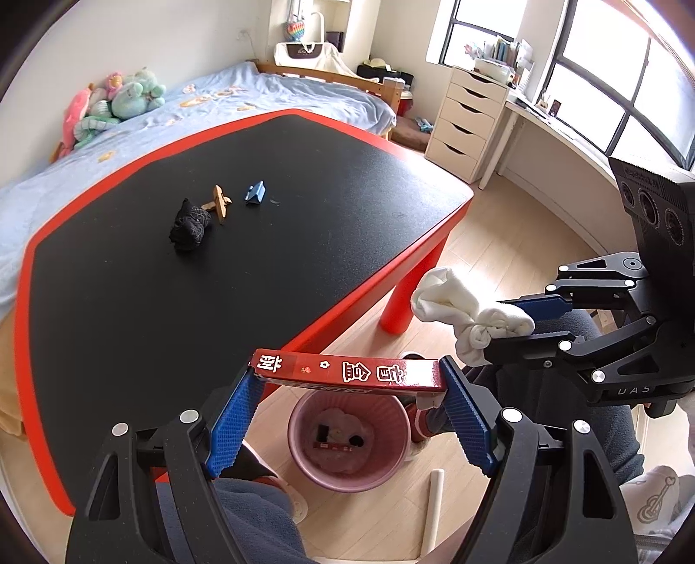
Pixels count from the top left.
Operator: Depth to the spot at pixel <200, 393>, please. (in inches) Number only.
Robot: 6.6
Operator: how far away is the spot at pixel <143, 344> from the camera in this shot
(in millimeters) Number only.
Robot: 179
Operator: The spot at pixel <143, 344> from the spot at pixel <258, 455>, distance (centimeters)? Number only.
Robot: 47.0
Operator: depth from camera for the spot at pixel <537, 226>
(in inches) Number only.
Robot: 51.3
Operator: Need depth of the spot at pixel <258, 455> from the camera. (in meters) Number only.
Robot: 0.509
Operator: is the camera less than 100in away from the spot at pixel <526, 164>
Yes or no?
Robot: yes
